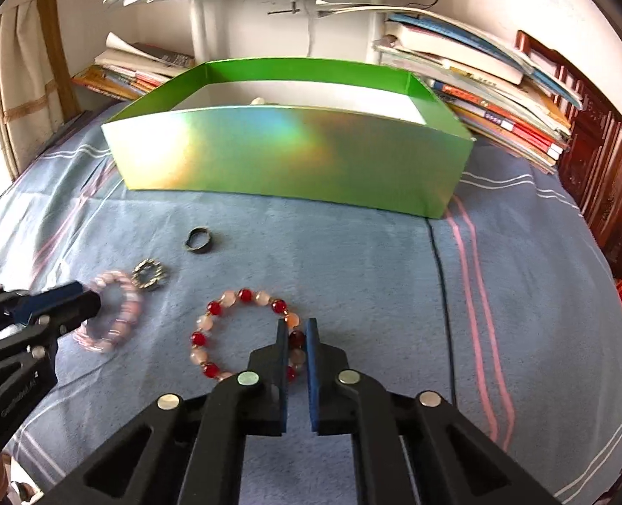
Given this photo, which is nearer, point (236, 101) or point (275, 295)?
point (275, 295)

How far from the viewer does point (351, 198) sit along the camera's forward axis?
18.4 cm

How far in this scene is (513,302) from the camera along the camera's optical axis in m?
0.14

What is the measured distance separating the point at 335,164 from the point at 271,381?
0.440 ft

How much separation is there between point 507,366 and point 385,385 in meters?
0.08

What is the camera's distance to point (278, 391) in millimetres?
72

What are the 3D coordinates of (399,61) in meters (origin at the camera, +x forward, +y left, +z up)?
(0.257, -0.116, 0.244)

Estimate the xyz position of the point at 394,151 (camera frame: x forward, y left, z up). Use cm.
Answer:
(14.9, -5.2, 6.2)

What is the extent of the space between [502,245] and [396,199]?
101 mm

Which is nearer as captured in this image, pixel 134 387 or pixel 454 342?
pixel 134 387

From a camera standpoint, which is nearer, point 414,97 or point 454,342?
point 454,342

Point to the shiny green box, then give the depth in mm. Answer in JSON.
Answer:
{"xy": [285, 154], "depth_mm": 161}

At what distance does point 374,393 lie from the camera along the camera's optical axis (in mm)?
68

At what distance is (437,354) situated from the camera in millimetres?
123

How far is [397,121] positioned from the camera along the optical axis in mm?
132

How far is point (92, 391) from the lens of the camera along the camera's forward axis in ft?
0.30

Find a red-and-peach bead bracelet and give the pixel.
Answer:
(217, 310)

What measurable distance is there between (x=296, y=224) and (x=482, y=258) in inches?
5.44

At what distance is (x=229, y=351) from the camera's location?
121 mm
